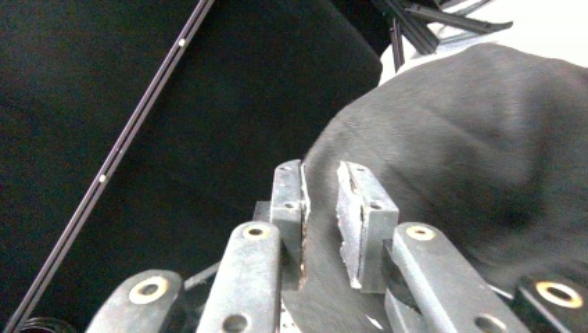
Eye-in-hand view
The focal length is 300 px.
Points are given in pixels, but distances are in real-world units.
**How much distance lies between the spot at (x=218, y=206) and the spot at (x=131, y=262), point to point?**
approx. 38.1 centimeters

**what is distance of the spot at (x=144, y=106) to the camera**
approx. 104.4 centimeters

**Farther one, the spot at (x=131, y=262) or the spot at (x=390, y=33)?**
the spot at (x=390, y=33)

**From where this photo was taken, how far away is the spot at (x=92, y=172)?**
approx. 100.5 centimeters

